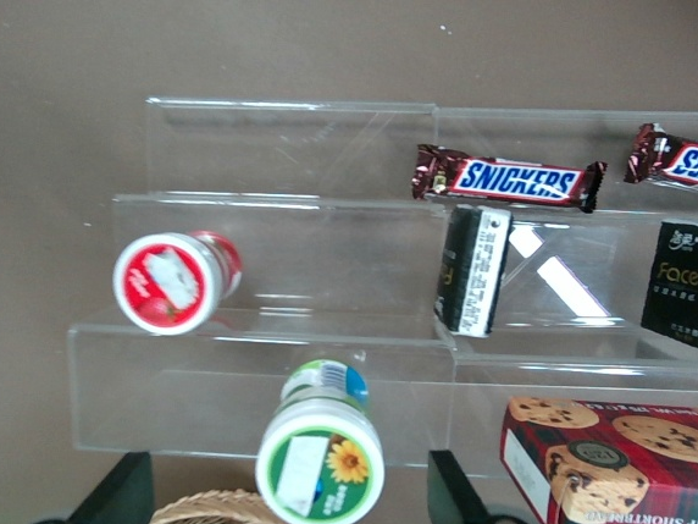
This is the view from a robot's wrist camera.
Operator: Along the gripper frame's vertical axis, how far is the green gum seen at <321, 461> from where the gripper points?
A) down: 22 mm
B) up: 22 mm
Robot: A
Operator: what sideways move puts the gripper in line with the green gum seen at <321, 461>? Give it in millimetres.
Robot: right: 9 mm
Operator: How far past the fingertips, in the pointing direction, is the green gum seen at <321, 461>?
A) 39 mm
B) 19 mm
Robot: A
